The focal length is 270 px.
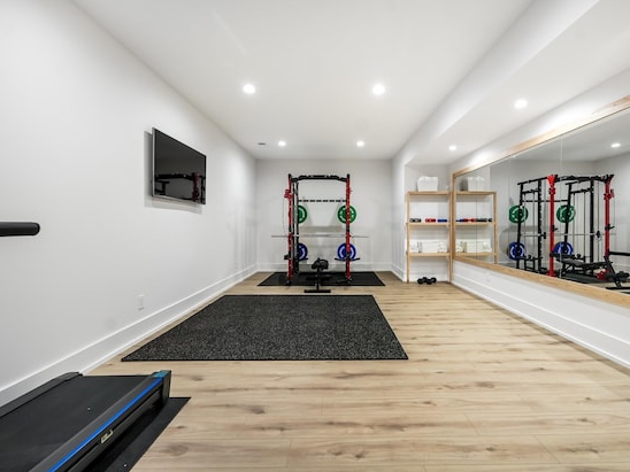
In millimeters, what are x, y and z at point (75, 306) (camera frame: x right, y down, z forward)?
(-1726, 513, 2098)

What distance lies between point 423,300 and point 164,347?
326cm

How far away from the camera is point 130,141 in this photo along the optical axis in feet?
8.61

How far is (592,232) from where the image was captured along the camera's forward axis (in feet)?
7.67

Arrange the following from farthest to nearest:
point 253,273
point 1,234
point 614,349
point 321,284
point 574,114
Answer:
point 253,273 → point 321,284 → point 574,114 → point 614,349 → point 1,234

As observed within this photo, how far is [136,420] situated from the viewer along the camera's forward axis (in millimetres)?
1556

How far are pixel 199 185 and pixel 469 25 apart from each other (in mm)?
3363

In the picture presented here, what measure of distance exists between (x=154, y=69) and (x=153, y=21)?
76cm

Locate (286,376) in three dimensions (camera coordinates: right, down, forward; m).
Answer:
(-0.19, 1.03, 1.97)

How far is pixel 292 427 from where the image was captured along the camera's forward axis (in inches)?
57.4

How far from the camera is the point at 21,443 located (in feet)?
4.15

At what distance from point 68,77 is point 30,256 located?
1284 mm

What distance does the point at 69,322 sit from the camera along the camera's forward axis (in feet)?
6.73

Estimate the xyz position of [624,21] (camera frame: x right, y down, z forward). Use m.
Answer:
(1.90, -1.32, 1.50)

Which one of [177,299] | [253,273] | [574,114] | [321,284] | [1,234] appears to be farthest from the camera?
[253,273]

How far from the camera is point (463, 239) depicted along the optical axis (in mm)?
4810

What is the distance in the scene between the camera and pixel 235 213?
5217 mm

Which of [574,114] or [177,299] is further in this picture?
[177,299]

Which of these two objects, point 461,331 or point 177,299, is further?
point 177,299

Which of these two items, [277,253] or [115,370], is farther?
[277,253]

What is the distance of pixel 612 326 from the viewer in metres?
2.01

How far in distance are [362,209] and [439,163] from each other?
1.99 metres

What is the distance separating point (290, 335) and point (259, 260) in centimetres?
417
